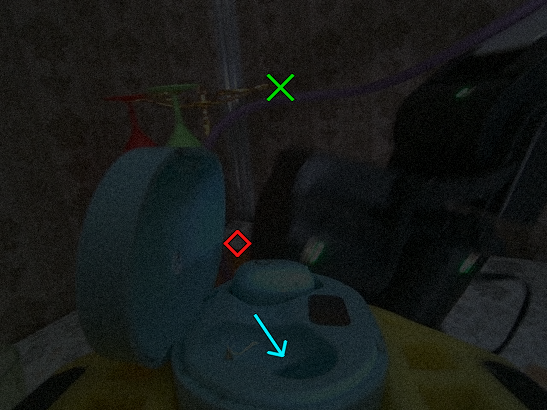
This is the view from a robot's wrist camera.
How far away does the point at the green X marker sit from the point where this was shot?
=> 81.6 centimetres.
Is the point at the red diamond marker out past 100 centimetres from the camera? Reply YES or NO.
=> NO.
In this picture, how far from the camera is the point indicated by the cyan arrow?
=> 6.3 centimetres.
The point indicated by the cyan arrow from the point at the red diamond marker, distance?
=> 73.0 centimetres.
